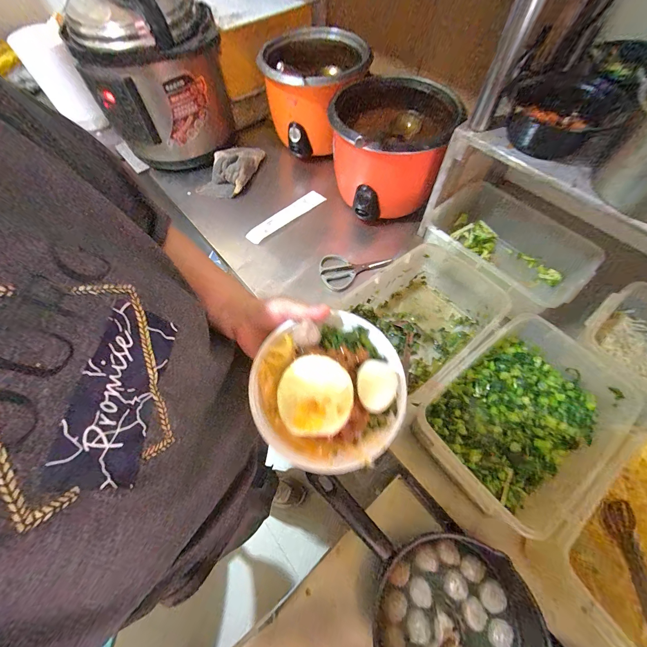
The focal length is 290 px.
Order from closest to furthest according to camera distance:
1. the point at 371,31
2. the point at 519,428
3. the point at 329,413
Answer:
the point at 329,413
the point at 519,428
the point at 371,31

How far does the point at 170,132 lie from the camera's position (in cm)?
73.4

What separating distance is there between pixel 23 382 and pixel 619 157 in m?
0.639

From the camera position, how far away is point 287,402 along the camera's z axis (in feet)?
0.946

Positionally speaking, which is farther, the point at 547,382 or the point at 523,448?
the point at 547,382

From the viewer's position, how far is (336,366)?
0.293m

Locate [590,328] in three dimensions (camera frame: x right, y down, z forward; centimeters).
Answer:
(47.7, 0.9, 51.6)

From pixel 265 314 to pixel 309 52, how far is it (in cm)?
80.8

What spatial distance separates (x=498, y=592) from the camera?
1.313ft

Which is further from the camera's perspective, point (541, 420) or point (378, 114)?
point (378, 114)

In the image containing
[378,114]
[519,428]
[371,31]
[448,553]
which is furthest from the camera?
[371,31]

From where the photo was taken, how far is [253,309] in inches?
14.02

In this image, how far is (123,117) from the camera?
2.295 ft

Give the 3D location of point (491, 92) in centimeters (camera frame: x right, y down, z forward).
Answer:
(39.4, -54.1, 67.8)

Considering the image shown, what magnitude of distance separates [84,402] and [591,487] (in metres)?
0.566

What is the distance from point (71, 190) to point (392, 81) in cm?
71.3

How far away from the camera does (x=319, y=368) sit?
295 mm

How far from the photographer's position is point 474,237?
2.201ft

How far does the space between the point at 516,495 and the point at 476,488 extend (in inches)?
4.29

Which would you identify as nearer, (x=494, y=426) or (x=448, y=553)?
(x=448, y=553)

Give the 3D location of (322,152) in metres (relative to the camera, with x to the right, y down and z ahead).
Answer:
(-0.002, -0.460, 0.780)

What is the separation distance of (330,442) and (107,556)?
17.4 centimetres

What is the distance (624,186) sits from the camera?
38.4 centimetres
